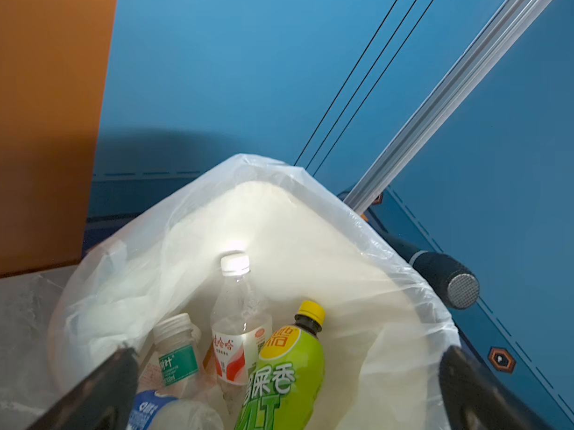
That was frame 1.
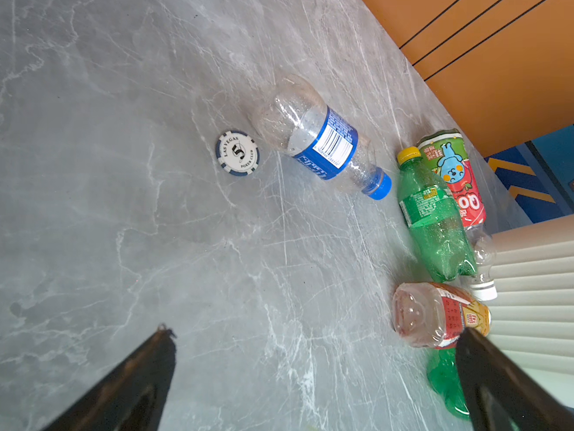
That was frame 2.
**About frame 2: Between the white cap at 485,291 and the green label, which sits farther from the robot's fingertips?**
white cap

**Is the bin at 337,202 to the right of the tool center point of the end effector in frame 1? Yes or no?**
Yes.

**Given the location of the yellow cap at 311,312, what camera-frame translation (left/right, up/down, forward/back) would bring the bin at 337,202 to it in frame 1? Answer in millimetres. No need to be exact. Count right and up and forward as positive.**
[-23, -114, +36]

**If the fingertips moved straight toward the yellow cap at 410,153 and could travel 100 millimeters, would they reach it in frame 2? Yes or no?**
No.

